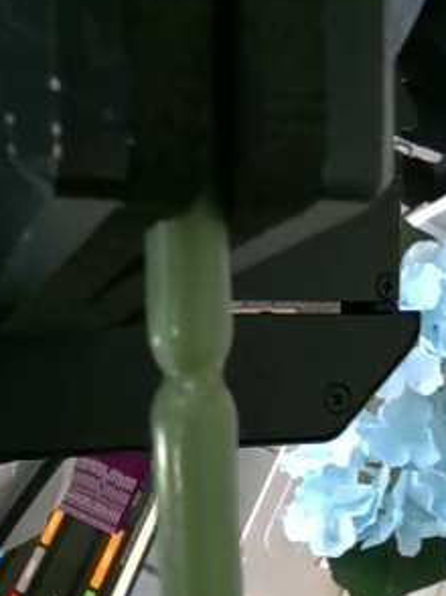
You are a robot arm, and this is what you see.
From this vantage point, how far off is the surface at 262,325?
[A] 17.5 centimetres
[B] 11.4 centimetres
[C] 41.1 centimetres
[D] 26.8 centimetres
B

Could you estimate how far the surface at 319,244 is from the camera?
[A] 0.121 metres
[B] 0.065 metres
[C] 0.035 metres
A

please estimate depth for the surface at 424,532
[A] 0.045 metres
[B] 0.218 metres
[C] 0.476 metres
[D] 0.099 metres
C

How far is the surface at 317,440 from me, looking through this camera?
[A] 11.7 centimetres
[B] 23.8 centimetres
A

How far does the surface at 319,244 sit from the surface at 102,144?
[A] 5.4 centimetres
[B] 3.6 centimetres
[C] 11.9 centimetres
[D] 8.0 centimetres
D

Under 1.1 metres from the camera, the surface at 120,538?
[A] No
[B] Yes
A

